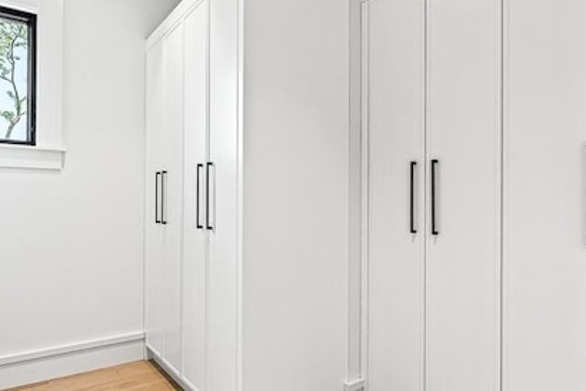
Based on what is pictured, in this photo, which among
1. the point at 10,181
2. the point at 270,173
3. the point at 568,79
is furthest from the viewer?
the point at 10,181

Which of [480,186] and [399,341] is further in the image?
[399,341]

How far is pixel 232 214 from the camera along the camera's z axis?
1.95 metres

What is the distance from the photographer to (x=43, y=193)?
2733 mm

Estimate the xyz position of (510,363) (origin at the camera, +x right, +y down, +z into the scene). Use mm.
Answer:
(780, 600, 1569)

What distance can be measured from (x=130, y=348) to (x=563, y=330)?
8.38ft

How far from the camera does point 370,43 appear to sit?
7.10 feet

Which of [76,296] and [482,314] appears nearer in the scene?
[482,314]

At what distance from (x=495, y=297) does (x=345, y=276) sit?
74 centimetres

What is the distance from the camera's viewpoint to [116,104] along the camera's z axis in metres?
2.98

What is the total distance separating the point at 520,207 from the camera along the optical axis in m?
1.55

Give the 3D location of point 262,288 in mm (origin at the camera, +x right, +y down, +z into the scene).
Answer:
(-127, 396, 1900)

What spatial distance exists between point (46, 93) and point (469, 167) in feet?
7.93

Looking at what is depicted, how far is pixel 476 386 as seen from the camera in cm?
168

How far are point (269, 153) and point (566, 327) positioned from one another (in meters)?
1.27

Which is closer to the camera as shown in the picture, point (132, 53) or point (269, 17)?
point (269, 17)

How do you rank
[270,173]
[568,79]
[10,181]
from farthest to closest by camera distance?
1. [10,181]
2. [270,173]
3. [568,79]

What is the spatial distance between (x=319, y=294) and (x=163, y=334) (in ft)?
3.76

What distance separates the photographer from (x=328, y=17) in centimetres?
215

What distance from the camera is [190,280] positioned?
2371 mm

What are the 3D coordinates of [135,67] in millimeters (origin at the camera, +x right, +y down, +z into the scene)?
(-1045, -848, 3058)

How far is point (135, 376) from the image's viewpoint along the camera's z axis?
2736 millimetres

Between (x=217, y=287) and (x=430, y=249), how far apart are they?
38.1 inches
